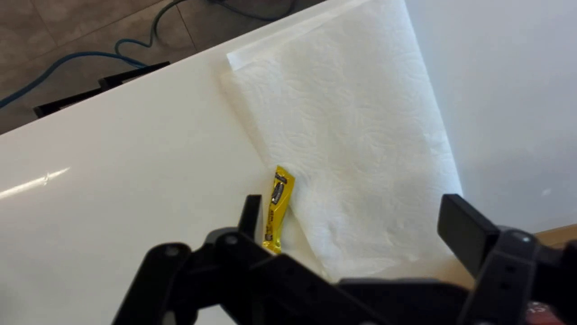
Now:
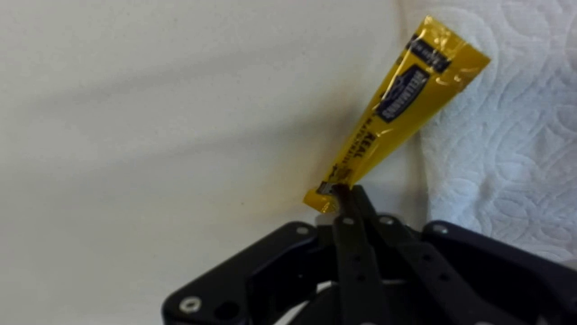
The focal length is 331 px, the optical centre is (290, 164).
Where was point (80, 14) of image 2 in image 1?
[152, 180]
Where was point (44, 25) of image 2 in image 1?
[140, 185]
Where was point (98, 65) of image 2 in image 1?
[159, 195]
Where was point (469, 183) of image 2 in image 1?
[322, 228]
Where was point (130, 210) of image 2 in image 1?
hidden
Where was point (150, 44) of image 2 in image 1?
[177, 186]
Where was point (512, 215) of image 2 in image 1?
[352, 242]
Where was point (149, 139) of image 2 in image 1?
[179, 222]
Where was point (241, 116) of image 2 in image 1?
[214, 208]
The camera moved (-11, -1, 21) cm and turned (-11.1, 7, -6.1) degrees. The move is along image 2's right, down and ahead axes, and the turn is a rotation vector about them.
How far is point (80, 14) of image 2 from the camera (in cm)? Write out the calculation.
In image 1: (152, 180)
Lens distortion: small
Without the rotation = (152, 180) rotated by (11.1, -7, 6.1) degrees = (102, 96)
Shift in y = 96 − 14 = 82 px
Pixels from centre = 96 − 164 = -68 px
Depth = (focal length × move down − pixels from centre × move ahead) ÷ shift = (331 × (-1) − (-68) × 21) ÷ 82 = (-331 − (-1428)) ÷ 82 = 1097 ÷ 82 = 13.4 cm
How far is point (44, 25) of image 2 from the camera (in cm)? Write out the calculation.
In image 1: (140, 185)
Lens distortion: small
Without the rotation = (140, 185) rotated by (11.1, -7, 6.1) degrees = (88, 100)
Shift in y = 100 − 25 = 75 px
Pixels from centre = 100 − 164 = -64 px
Depth = (focal length × move down − pixels from centre × move ahead) ÷ shift = (331 × (-1) − (-64) × 21) ÷ 75 = (-331 − (-1344)) ÷ 75 = 1013 ÷ 75 = 13.5 cm
